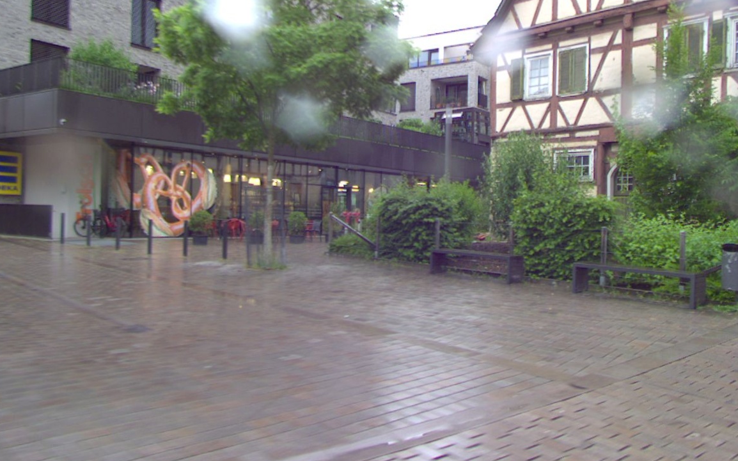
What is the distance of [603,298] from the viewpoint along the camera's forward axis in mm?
10637

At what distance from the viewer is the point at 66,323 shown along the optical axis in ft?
24.1

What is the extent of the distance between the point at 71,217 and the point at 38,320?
661 inches

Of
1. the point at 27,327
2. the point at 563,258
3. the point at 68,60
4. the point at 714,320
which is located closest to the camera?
the point at 27,327

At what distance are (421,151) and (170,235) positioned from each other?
16.1 m

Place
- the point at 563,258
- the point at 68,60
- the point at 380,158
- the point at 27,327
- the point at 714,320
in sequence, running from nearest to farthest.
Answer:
the point at 27,327 < the point at 714,320 < the point at 563,258 < the point at 68,60 < the point at 380,158

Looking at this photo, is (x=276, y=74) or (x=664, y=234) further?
(x=276, y=74)

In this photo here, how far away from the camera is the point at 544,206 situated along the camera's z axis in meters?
12.0

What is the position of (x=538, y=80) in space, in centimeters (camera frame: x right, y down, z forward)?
(526, -445, 1936)

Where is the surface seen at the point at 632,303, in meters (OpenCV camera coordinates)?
(3.99, 1.06, 9.55)

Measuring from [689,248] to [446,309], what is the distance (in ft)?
17.7

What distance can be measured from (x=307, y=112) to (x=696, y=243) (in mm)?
9427

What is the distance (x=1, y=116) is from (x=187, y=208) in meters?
6.89

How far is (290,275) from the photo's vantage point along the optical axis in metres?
12.4

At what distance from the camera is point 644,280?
11.9 m

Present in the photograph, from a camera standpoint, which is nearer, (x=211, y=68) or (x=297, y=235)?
(x=211, y=68)

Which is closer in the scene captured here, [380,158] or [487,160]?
[487,160]

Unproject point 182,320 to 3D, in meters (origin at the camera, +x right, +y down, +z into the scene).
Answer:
(-2.27, 1.05, 7.86)

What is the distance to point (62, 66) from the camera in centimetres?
2308

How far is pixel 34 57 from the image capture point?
24.8 m

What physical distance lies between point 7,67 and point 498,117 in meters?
16.9

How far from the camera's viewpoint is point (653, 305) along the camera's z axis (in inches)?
369

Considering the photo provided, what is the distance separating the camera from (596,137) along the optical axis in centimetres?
1773
